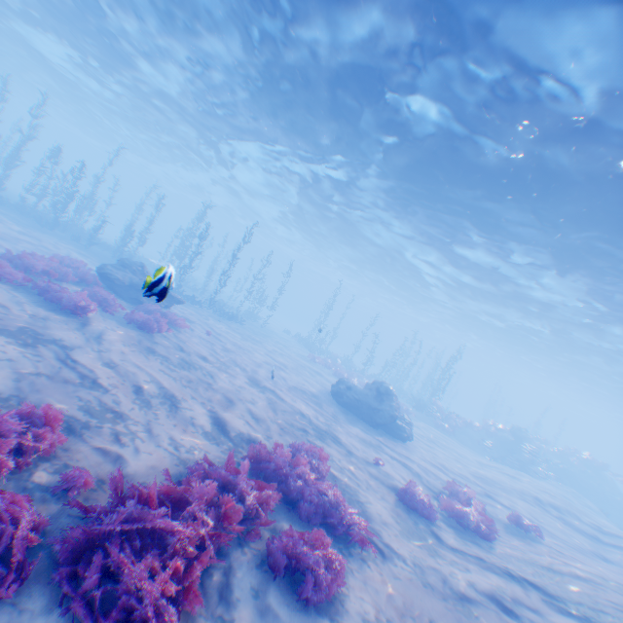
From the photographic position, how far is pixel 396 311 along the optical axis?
2623 inches

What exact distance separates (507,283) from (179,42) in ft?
84.2

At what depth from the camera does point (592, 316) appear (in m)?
21.5

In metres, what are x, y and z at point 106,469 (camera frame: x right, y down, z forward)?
(-3.22, 2.49, 4.89)

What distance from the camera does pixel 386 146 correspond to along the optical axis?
604 inches

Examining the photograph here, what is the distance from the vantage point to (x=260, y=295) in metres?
33.4

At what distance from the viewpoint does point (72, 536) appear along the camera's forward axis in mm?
3340

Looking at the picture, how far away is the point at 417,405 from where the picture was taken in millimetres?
29359

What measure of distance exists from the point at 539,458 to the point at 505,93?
1163 inches

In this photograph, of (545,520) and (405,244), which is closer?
(545,520)

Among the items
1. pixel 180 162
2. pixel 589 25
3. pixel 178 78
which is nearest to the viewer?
pixel 589 25

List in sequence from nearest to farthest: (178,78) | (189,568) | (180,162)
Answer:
(189,568)
(178,78)
(180,162)

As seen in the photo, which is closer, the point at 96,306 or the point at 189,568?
the point at 189,568

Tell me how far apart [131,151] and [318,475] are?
5729 centimetres

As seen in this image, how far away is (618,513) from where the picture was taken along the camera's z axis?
27297mm

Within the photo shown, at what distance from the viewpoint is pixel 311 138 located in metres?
18.2

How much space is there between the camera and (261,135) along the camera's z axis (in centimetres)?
2112

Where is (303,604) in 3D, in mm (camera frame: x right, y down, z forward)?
(-117, 4152, 4406)

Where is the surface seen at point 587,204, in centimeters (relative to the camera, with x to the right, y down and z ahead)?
(1098, -424, 1240)

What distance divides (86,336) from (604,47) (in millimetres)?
15461

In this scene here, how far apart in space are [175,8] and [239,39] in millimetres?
3271

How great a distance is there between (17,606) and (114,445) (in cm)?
273
